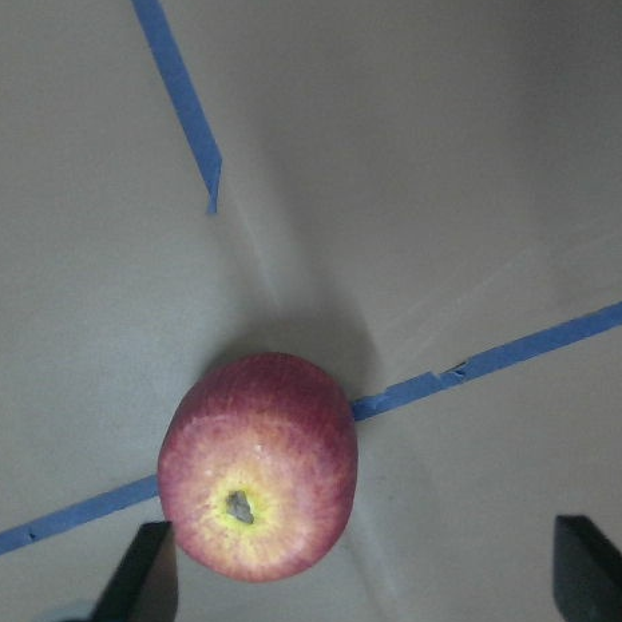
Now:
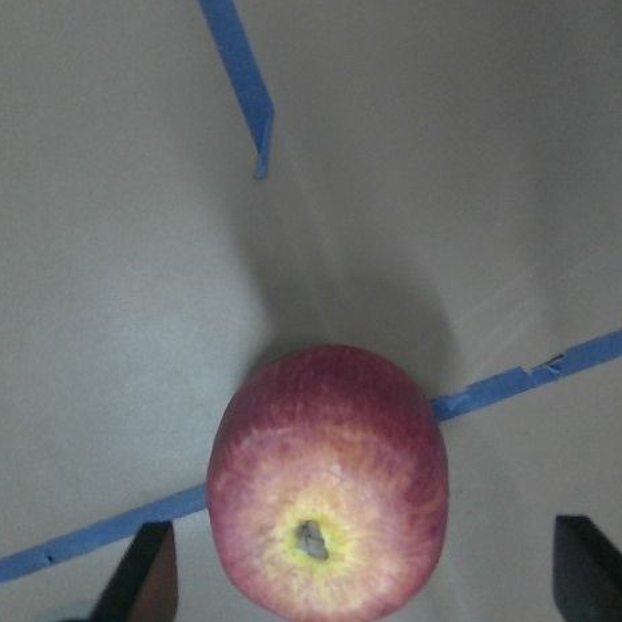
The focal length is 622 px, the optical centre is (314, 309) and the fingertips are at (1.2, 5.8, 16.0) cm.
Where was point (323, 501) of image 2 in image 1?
[248, 474]
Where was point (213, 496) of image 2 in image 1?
[161, 472]
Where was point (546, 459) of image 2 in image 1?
[455, 451]
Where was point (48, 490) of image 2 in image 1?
[32, 476]
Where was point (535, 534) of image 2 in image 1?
[448, 516]
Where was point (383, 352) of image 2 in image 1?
[314, 359]
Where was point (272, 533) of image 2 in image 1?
[207, 500]
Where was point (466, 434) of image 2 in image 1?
[387, 429]
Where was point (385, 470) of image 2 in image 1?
[296, 449]
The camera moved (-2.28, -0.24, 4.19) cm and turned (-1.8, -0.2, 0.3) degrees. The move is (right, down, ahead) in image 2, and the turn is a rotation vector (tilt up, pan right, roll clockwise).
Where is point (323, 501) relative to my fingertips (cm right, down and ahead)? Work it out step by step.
In image 1: (248, 474)
Lens distortion: small
Without the rotation = (248, 474) rotated by (1.8, 0.2, -0.3) degrees = (252, 454)
Disparity in x = 252 - 323 = -71 px
Pixels from centre = 252 - 314 = -62 px
Depth = (focal length · move right - pixels from centre · move ahead) / disparity = (622 · (-2.28) - (-62) · 4.19) / (-71) = (-1418.16 - (-259.78)) / (-71) = -1158.38 / (-71) = 16.3 cm
Right of the camera = (x - centre x) · depth / focal length = (323 - 314) · 16.3 / 622 = 0.2 cm
Down from the camera = (y - centre y) · depth / focal length = (501 - 309) · 16.3 / 622 = 5.0 cm
From the fingertips = (right, down, depth) - fingertips = (0.2, 5.0, 16.3) - (1.2, 5.8, 16.0) = (-1.0, -0.8, 0.3) cm
Would closing now pinch that exact spot? yes
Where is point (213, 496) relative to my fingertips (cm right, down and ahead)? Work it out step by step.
In image 1: (161, 472)
Lens distortion: small
Without the rotation = (161, 472) rotated by (1.8, 0.2, -0.3) degrees = (165, 452)
Disparity in x = 165 - 213 = -48 px
Pixels from centre = 165 - 314 = -149 px
Depth = (focal length · move right - pixels from centre · move ahead) / disparity = (622 · (-2.28) - (-149) · 4.19) / (-48) = (-1418.16 - (-624.31)) / (-48) = -793.85 / (-48) = 16.5 cm
Right of the camera = (x - centre x) · depth / focal length = (213 - 314) · 16.5 / 622 = -2.7 cm
Down from the camera = (y - centre y) · depth / focal length = (496 - 309) · 16.5 / 622 = 5.0 cm
From the fingertips = (right, down, depth) - fingertips = (-2.7, 5.0, 16.5) - (1.2, 5.8, 16.0) = (-3.9, -0.8, 0.5) cm
Would closing now pinch that exact spot? maybe
